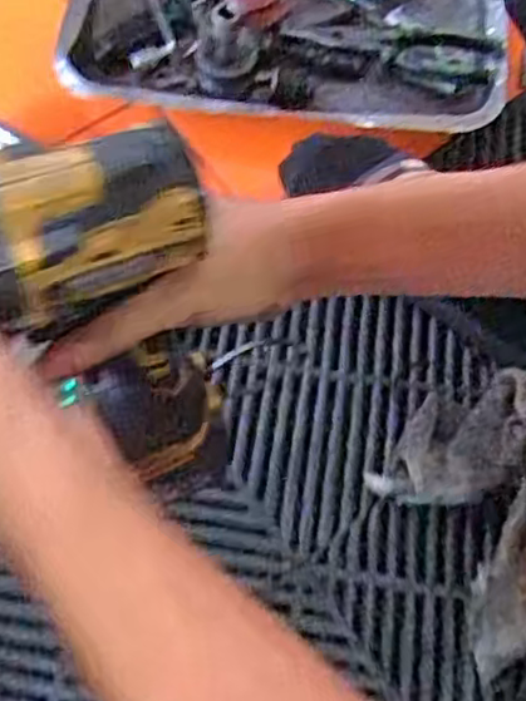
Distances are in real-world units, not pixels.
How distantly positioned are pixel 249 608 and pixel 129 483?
0.166ft

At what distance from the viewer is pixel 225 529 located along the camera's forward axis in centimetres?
60.6

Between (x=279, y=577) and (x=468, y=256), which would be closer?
(x=468, y=256)

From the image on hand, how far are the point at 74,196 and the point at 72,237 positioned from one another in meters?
0.015

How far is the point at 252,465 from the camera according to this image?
2.040 ft

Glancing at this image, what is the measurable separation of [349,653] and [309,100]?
1.421 feet

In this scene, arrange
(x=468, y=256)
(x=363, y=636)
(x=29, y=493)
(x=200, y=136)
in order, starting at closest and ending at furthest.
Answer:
(x=29, y=493) → (x=468, y=256) → (x=363, y=636) → (x=200, y=136)

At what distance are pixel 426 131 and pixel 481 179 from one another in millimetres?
315

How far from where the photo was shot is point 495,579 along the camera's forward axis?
58.0 cm

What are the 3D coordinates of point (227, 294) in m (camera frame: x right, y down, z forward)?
(-0.015, -0.025, 0.360)

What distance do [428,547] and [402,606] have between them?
0.043 metres

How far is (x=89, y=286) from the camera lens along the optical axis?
0.312 m

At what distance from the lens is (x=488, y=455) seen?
1.973ft

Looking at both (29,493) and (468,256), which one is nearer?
(29,493)

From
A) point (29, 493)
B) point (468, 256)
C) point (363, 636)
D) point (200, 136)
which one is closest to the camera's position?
point (29, 493)

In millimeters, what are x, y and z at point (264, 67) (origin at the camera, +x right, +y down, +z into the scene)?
(1, -251, 719)

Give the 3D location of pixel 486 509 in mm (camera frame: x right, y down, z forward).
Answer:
(154, 107, 602)

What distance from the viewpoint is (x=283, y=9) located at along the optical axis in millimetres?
753

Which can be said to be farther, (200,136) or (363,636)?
(200,136)

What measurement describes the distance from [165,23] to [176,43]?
0.021 m

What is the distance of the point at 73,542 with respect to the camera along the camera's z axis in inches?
9.66

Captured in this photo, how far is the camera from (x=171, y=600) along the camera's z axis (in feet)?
0.810

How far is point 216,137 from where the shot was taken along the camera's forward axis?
0.725m
